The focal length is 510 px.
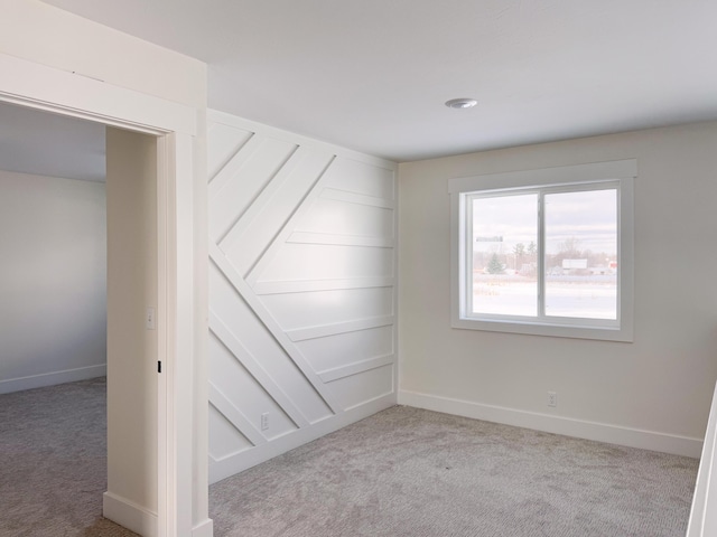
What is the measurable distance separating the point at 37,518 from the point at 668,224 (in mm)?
4547

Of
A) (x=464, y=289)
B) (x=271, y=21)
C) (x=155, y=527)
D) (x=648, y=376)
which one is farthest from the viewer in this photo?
(x=464, y=289)

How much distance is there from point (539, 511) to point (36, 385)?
5.58 metres

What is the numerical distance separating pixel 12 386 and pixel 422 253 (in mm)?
4739

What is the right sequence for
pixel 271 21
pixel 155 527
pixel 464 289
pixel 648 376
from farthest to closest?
pixel 464 289 → pixel 648 376 → pixel 155 527 → pixel 271 21

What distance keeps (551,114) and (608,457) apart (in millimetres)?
2484

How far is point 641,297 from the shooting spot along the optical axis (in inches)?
154

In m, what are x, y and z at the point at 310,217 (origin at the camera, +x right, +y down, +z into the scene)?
(-0.38, -0.41, 4.15)

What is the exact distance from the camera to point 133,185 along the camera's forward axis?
108 inches

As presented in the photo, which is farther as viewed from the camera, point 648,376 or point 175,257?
point 648,376

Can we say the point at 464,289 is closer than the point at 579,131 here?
No

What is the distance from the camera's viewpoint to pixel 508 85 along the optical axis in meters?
2.88

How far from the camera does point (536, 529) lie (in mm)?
2729

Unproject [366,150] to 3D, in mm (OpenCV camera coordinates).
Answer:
(75, -1050, 4559)

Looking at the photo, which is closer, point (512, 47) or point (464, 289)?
point (512, 47)

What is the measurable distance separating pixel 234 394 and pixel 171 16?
237 centimetres

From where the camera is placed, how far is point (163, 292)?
8.11ft

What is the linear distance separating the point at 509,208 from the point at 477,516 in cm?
272

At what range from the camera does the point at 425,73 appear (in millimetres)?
2691

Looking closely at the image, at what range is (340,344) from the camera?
176 inches

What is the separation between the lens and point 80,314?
249 inches

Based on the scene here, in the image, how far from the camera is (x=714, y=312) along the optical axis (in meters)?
3.64

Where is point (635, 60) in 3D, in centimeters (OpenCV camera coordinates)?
(136, -102, 252)
